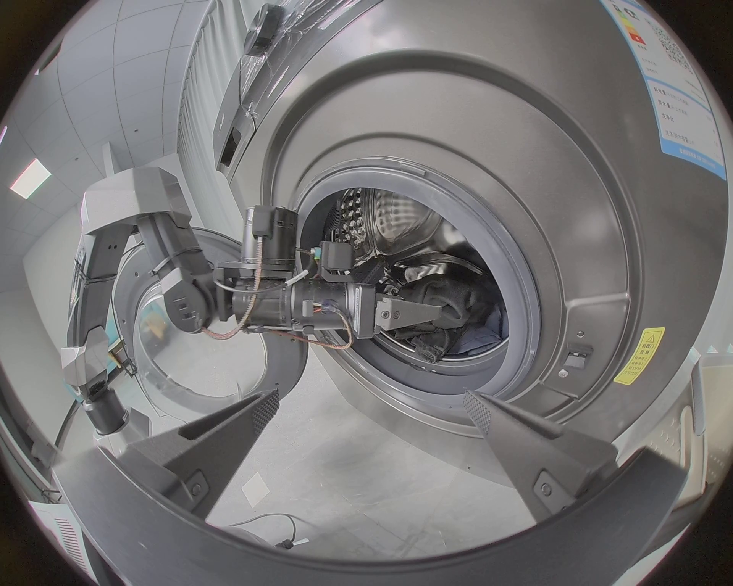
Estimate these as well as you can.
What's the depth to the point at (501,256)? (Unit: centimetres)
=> 10.7 cm
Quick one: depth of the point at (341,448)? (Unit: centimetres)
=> 50.2 cm
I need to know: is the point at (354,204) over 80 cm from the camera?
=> no
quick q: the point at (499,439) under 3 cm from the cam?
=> no
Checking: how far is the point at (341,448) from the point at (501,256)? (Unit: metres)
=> 0.653 m
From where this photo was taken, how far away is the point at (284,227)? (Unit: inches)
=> 6.6 in
